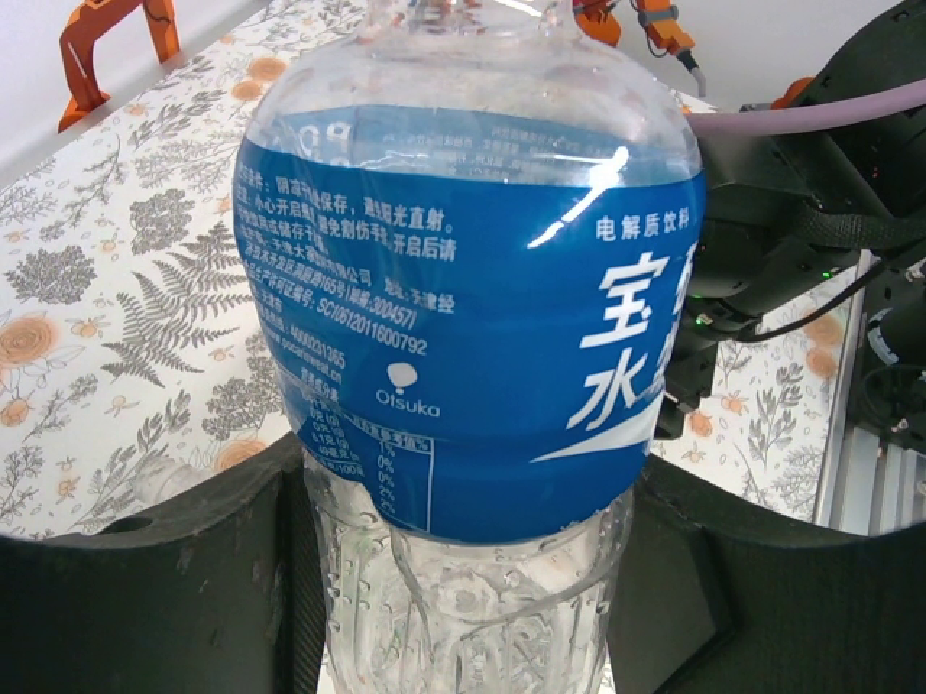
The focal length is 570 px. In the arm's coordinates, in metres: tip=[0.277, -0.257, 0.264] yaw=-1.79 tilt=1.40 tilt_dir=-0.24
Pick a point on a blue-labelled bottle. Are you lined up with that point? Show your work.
Blue-labelled bottle: at (463, 320)
Going straight down, the gripper lands at: (462, 419)
Gap right in the image ≈ -0.008 m
Gap up in the image ≈ -0.027 m, ignoring height (the point only appears above the landing spot because of the viewpoint)
Image right, in the arm's axes = (cos(yaw), sin(yaw)) = (cos(-1.79), sin(-1.79)) = (-0.217, -0.976)
Image up, in the arm's axes = (-sin(yaw), cos(yaw)) = (0.976, -0.217)
Move = gap right · image right + gap up · image up = -0.008 · (-0.217, -0.976) + (-0.027) · (0.976, -0.217) = (-0.025, 0.014) m
Goal = tip + move = (0.277, -0.257) + (-0.025, 0.014) = (0.252, -0.243) m
Distance to move = √((-0.025)² + 0.014²) = 0.029 m
Lined up (within 0.02 m)? 0.029 ≥ 0.02, so no
